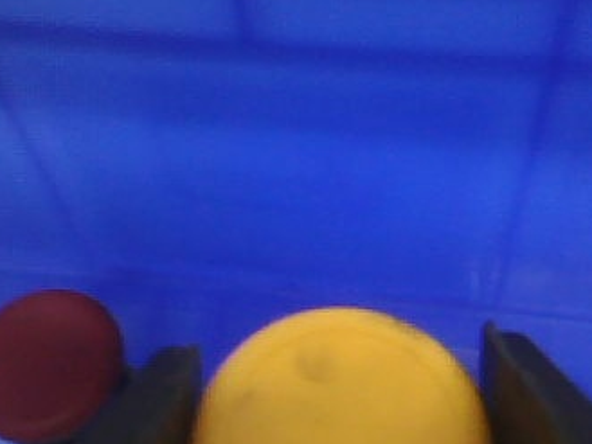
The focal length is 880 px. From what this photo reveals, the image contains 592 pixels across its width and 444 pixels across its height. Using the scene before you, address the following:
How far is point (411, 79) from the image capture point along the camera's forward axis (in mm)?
202

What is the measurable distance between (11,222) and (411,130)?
143 millimetres

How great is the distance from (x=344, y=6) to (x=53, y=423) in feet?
0.388

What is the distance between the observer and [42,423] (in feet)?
0.704

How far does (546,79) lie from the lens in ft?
0.639

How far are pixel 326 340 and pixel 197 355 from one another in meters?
0.017

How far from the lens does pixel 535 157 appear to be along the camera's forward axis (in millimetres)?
219

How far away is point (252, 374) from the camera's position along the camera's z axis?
0.355ft

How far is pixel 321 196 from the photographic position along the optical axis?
0.250 m

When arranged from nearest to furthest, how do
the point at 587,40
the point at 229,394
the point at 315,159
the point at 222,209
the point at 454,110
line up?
the point at 229,394 < the point at 587,40 < the point at 454,110 < the point at 315,159 < the point at 222,209

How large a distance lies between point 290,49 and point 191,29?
0.023 meters

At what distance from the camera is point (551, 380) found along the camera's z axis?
0.099m

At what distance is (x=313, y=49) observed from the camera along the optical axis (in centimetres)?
19.9

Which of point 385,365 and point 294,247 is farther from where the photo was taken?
point 294,247

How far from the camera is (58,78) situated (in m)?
0.223

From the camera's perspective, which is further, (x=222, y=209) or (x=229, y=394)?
(x=222, y=209)

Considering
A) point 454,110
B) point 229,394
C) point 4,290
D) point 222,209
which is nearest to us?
point 229,394

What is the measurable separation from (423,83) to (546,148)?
0.123 ft

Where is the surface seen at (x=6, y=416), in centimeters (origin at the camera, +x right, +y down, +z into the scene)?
(-6.8, 4.5, 21.6)

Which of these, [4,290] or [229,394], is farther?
[4,290]

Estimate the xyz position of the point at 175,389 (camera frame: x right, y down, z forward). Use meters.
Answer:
(-0.013, 0.019, 0.101)

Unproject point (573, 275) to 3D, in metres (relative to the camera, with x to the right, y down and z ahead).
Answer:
(0.083, 0.016, 0.264)

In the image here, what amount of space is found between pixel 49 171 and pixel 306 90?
91 millimetres
